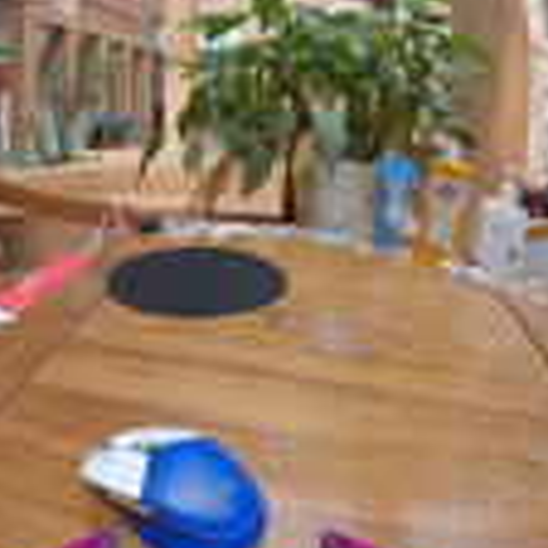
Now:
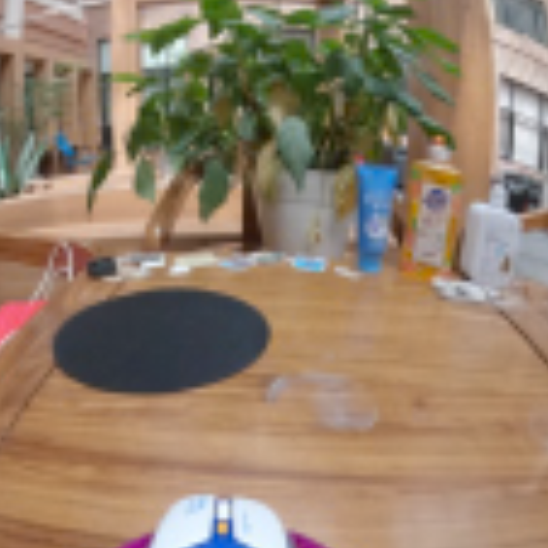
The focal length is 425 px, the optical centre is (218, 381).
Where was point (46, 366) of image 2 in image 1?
[99, 293]
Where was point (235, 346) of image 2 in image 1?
[256, 291]
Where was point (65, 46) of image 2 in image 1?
[118, 22]
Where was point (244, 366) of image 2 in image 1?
[262, 305]
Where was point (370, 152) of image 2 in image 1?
[401, 148]
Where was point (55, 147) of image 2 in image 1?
[106, 121]
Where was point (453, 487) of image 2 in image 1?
[419, 404]
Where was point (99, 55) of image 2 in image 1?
[153, 35]
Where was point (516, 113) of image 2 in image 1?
out of view
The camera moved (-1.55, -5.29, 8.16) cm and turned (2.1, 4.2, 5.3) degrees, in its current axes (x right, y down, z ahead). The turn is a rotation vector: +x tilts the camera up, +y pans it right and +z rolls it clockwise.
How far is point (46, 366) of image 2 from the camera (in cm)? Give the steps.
Match in image 1: (99, 293)
Lens distortion: too large to triangulate
Depth by eye ≈ 37.3 cm
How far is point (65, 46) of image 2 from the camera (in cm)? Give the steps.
Match in image 1: (118, 22)
Lens distortion: too large to triangulate
Depth by eye ≈ 480.9 cm
